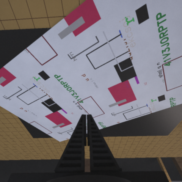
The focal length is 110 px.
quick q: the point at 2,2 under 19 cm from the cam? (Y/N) Y
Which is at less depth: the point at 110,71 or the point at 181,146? The point at 110,71
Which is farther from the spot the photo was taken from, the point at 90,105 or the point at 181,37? The point at 90,105
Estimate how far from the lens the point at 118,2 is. 10.4 cm
